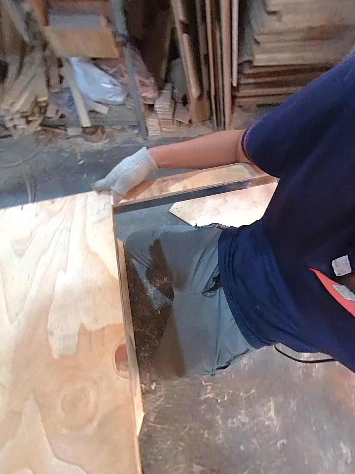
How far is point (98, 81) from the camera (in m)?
0.750
